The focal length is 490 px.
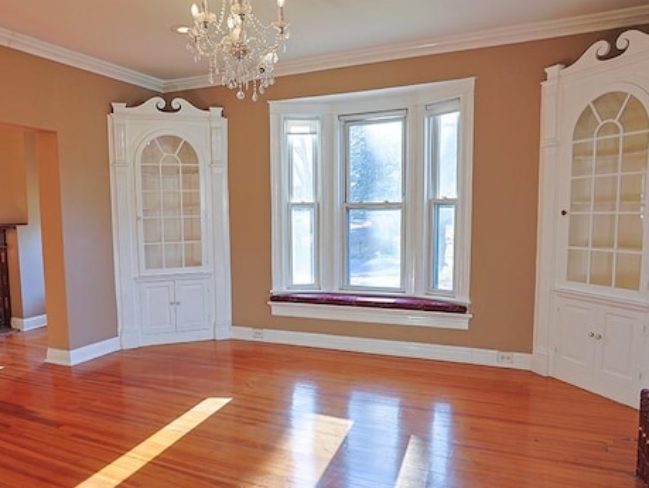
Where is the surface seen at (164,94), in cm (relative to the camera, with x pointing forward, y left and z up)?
(547, 180, 167)

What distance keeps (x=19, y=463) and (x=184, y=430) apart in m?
0.95

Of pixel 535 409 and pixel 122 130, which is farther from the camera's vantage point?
pixel 122 130

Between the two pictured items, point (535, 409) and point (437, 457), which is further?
point (535, 409)

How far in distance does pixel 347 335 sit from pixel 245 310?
46.0 inches

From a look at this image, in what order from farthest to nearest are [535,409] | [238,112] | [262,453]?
[238,112]
[535,409]
[262,453]

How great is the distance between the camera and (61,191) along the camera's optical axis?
435 cm

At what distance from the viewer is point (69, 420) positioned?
3205 mm

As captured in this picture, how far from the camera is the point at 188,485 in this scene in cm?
245

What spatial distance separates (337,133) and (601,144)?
236 cm

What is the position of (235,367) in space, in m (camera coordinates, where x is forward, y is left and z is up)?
(4.39, 0.82, -1.13)

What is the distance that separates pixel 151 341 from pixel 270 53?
3.46 m

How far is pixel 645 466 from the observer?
249 cm

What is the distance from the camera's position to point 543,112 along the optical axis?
13.6 feet

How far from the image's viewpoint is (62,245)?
14.3ft

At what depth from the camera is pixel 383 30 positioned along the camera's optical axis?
411cm

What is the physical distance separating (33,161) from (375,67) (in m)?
4.14

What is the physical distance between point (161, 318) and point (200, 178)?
1.55 metres

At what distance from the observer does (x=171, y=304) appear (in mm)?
5149

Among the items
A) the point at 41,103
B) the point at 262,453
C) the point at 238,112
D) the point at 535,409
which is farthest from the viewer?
the point at 238,112

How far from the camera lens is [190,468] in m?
2.62

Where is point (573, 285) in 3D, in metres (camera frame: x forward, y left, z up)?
(4.03, -1.96, -0.33)

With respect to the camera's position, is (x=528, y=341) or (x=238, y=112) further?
(x=238, y=112)
